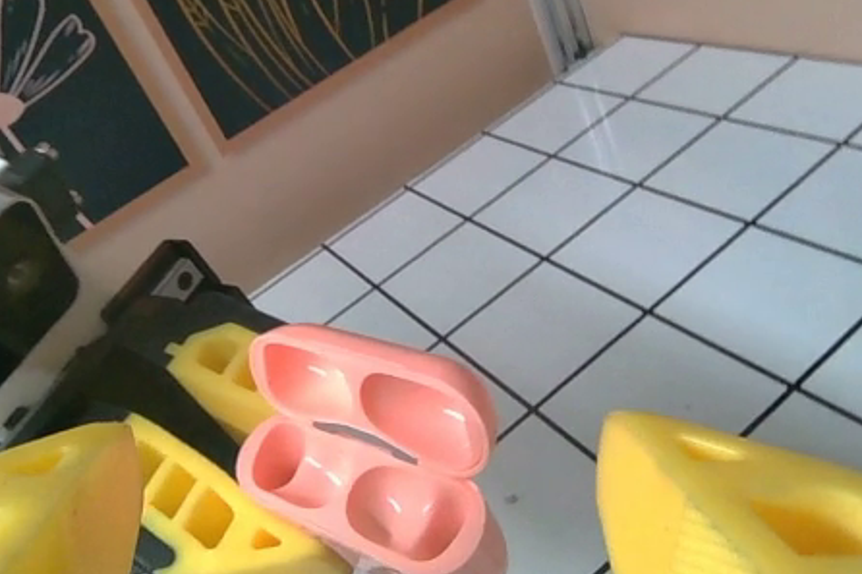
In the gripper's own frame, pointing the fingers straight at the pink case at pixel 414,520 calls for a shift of 1.1 centimetres to the right and 5.6 centimetres down.
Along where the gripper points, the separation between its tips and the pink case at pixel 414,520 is 3.6 centimetres.
